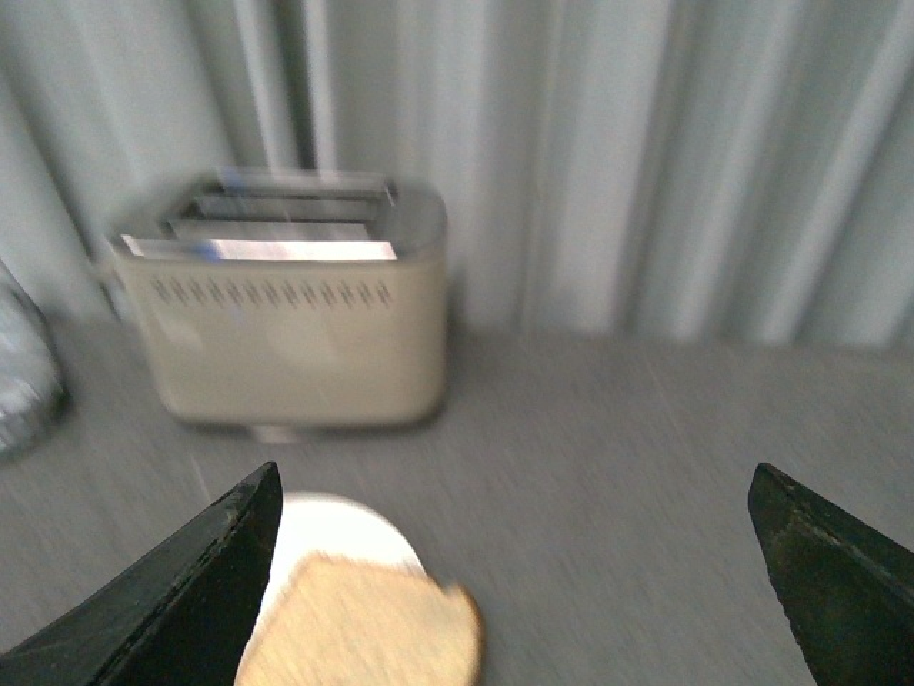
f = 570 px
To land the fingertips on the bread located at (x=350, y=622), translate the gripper 7 centimeters left, 24 centimeters down and 14 centimeters forward.
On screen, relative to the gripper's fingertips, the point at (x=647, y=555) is lower.
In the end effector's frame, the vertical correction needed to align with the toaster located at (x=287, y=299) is 10 centimeters down.
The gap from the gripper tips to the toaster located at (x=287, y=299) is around 34 centimeters.
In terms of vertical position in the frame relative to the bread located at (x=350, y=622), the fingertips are further up.
